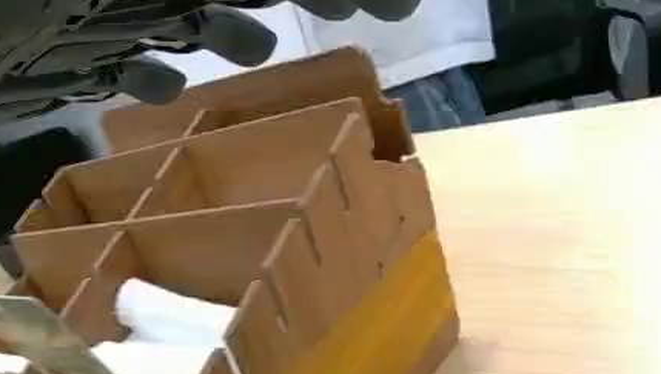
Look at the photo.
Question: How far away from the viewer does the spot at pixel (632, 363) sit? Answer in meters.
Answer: About 0.256 meters from the camera.

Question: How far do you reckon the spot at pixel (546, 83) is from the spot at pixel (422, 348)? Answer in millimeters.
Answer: 1336 millimeters

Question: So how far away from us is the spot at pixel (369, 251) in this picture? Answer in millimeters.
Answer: Maybe 257 millimeters.

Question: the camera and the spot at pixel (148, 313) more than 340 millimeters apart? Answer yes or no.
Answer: No

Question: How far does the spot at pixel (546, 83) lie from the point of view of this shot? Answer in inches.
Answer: The spot at pixel (546, 83) sits about 59.6 inches away.

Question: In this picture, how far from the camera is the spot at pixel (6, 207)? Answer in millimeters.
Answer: Its depth is about 953 millimeters.

